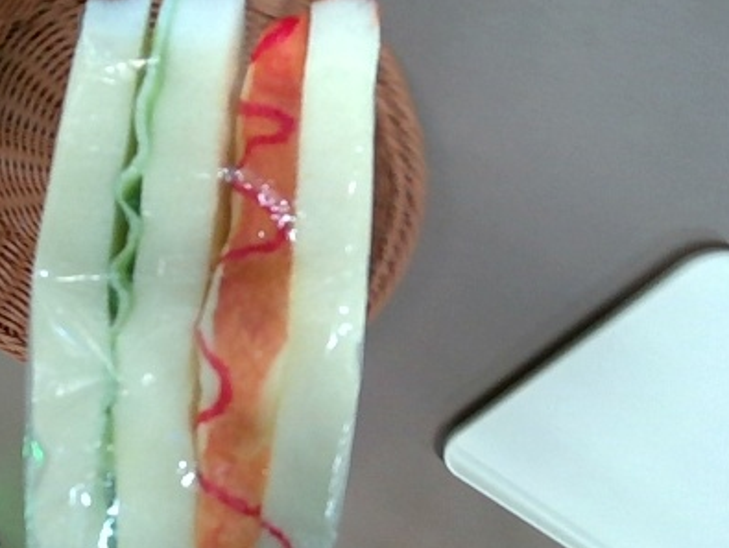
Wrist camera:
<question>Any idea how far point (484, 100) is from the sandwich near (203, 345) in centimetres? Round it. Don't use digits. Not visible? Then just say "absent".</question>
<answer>Thirty-six centimetres</answer>
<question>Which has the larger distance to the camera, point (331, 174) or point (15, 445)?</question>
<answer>Point (15, 445)</answer>
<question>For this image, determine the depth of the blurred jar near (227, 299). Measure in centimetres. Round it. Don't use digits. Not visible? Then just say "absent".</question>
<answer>absent</answer>
